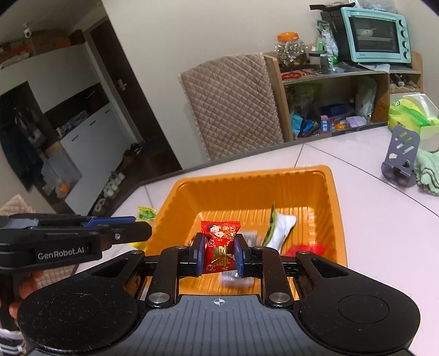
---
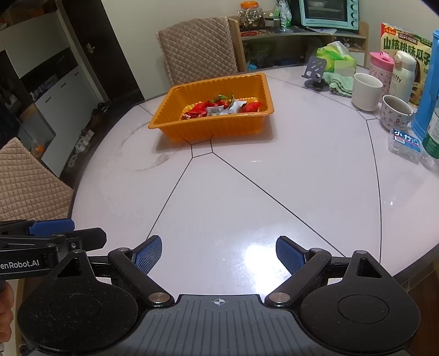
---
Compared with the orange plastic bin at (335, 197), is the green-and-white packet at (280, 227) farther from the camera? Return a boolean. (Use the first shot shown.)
true

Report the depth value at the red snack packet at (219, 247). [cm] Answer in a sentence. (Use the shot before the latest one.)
The camera's distance to the red snack packet at (219, 247) comes out to 14 centimeters.

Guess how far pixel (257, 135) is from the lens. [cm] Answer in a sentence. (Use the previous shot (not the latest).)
The estimated depth of pixel (257, 135) from the camera is 106 centimeters.

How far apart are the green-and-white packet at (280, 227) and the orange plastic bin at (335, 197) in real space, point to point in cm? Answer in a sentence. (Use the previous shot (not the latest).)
distance from the green-and-white packet at (280, 227) to the orange plastic bin at (335, 197) is roughly 9 centimeters

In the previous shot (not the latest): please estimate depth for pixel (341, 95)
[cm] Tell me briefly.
The depth of pixel (341, 95) is 104 centimeters.

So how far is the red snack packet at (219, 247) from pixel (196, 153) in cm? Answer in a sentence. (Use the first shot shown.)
The red snack packet at (219, 247) and pixel (196, 153) are 137 centimeters apart.

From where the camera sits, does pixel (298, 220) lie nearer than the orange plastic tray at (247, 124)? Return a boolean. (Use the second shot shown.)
true

